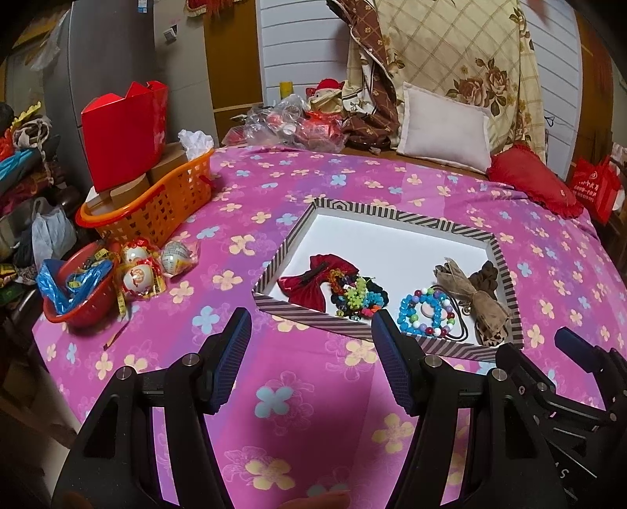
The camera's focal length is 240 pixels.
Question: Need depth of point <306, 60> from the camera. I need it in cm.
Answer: It's roughly 88.4 cm from the lens.

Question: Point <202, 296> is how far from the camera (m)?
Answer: I'd estimate 0.311 m.

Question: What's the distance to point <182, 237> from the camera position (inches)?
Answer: It's 16.5 in away.

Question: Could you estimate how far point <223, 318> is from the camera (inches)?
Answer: Somewhere near 11.2 in.

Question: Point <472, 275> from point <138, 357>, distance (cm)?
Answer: roughly 47.0 cm

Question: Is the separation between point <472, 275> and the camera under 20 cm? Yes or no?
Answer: No

